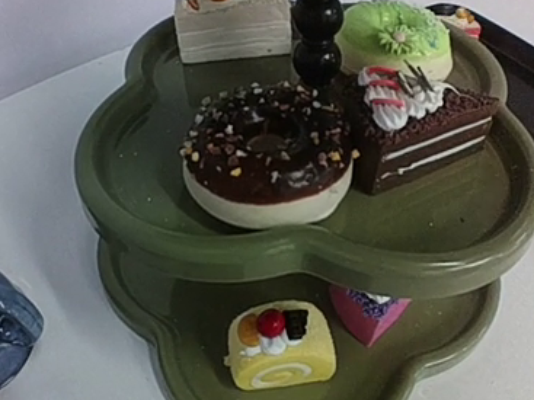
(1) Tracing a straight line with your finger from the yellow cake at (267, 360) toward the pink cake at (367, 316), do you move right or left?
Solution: right
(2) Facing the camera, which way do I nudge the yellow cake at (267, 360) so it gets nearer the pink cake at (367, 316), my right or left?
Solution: left
